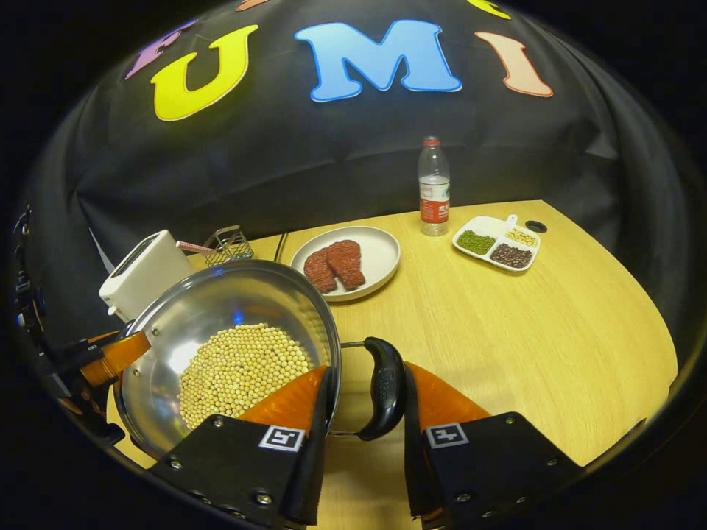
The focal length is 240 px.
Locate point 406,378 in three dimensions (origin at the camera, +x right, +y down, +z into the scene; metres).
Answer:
(0.028, 0.069, 0.111)

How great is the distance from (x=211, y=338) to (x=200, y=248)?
248 millimetres

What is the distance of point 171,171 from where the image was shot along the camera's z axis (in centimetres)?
43.5

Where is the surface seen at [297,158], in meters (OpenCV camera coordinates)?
(-0.125, -0.269, 0.469)

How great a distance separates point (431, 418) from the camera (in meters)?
0.071

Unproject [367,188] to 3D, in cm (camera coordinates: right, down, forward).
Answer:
(3.1, -20.4, 52.5)

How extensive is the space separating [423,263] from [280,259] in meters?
0.295

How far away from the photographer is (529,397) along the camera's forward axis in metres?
0.170

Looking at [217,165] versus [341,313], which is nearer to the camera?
[341,313]

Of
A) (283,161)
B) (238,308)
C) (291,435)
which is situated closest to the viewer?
(291,435)

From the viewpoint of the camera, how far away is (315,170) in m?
0.491

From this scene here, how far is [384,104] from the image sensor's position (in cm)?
39.1

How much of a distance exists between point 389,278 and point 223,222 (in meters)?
0.469

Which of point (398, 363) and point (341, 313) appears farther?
point (341, 313)

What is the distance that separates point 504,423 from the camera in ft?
0.173

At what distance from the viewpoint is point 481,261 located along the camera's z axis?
37.6cm

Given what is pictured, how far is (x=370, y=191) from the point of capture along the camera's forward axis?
0.530 meters

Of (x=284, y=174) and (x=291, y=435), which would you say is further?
(x=284, y=174)

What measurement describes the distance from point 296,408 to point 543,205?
0.742m

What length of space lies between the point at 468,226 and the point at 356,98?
39.3 centimetres

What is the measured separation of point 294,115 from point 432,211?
1.230 feet

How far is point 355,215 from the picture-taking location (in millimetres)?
570

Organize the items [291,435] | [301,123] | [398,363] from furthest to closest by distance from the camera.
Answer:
1. [301,123]
2. [398,363]
3. [291,435]
